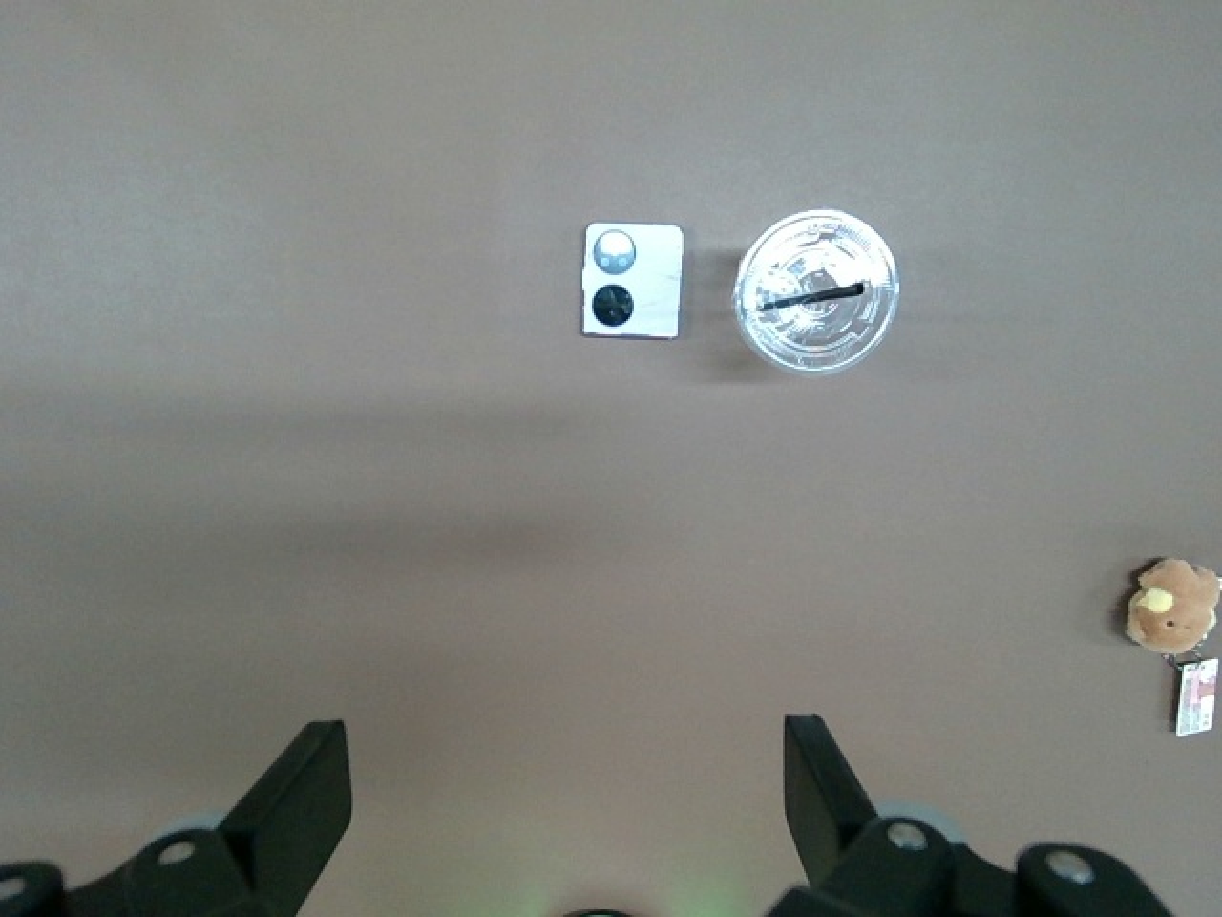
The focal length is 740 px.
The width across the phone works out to 7.8 cm.
